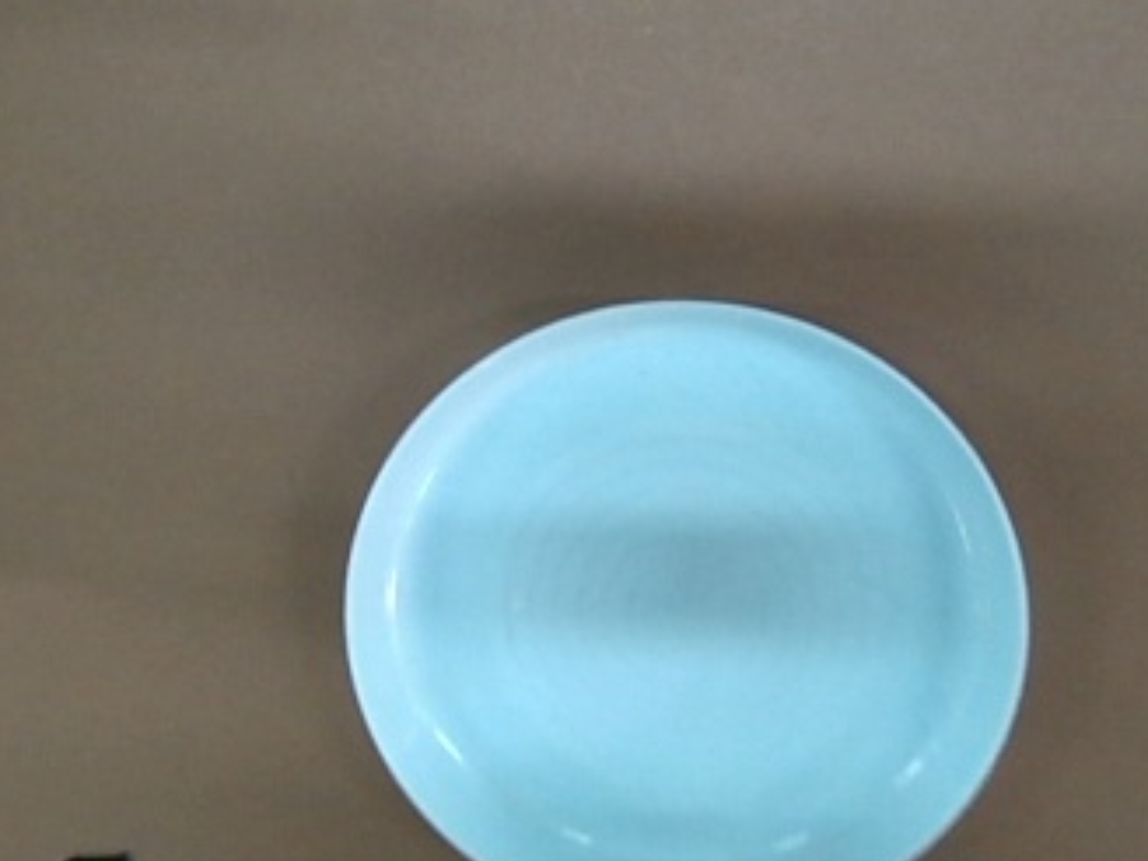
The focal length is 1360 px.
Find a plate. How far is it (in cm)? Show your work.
Location: (687, 586)
Edge pixels: (348, 617), (1027, 617)
Apparent size = 1027 − 348 = 679 px
Physical size ≈ 18.7 cm
Distance from the camera = focal length × physical size / apparent size = 1360 × 18.7 / 679 = 37.5 cm
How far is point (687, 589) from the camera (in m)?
0.38
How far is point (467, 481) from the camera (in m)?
0.38
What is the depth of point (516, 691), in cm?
39.2
